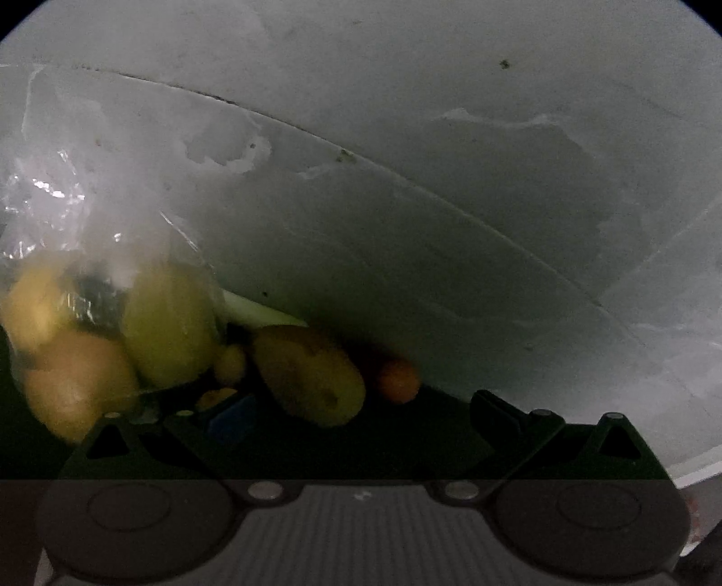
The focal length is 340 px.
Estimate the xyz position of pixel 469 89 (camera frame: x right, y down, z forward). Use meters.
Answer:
(0.043, -0.092, 0.107)

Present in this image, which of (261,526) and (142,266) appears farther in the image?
(142,266)

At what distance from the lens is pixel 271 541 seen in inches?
1.81

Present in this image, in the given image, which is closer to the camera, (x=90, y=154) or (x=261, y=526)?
(x=261, y=526)

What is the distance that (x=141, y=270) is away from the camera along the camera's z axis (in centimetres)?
14.9

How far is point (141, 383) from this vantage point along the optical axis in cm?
14.9

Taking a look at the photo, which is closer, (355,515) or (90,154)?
(355,515)

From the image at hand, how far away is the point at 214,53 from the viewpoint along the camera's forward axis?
10.5cm

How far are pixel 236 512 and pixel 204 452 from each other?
2.9 cm

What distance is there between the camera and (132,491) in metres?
0.052

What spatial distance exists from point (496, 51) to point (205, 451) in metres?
0.167

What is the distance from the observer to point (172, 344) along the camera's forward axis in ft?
0.503

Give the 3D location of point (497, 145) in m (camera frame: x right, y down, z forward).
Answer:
(0.058, -0.075, 0.122)

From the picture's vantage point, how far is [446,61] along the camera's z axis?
10.0 centimetres

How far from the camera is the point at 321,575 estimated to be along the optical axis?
39 mm

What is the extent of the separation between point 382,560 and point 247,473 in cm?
3.9

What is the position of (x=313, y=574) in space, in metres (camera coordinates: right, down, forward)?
(-0.007, 0.037, 0.040)

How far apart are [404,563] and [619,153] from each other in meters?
0.171

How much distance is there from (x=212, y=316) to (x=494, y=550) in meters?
0.172

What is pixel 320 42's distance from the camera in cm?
10.2

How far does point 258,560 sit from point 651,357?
293mm
